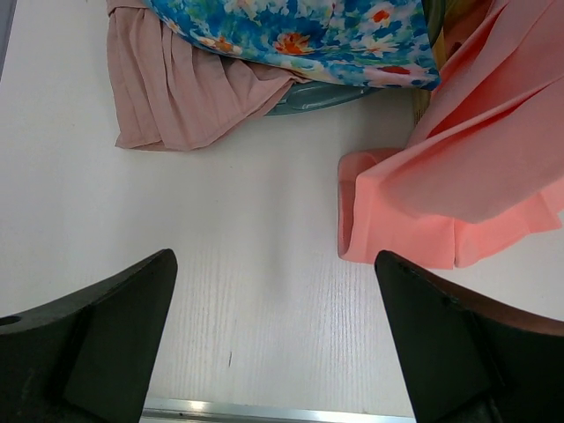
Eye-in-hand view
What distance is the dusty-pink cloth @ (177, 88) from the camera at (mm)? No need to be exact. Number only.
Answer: 278
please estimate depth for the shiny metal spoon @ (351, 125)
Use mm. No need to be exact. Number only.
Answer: not in this picture
